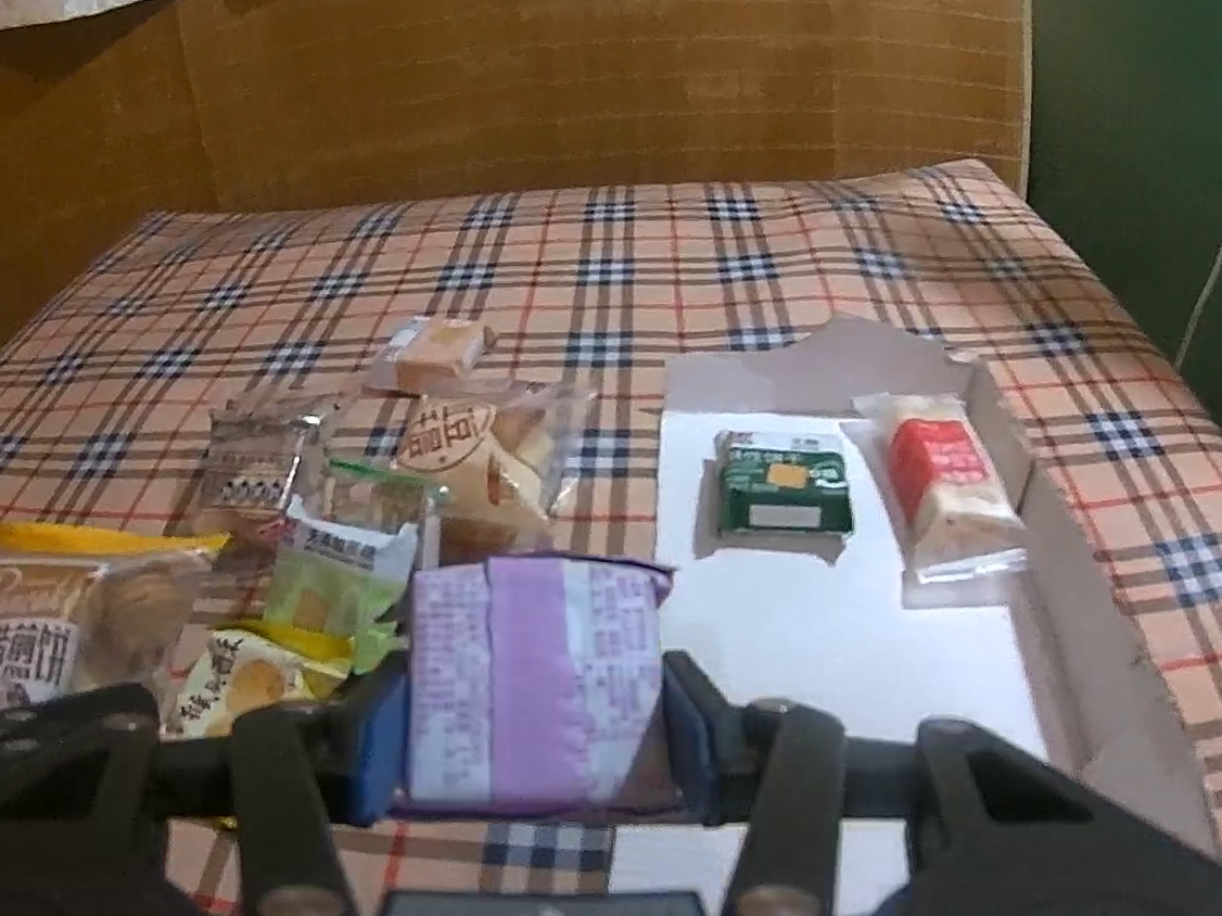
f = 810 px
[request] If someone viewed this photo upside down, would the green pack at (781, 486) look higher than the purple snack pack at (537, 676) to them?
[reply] no
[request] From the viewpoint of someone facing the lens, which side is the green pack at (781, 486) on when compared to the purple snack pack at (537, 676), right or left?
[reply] left
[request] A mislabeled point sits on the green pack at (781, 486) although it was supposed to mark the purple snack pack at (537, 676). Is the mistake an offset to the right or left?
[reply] right
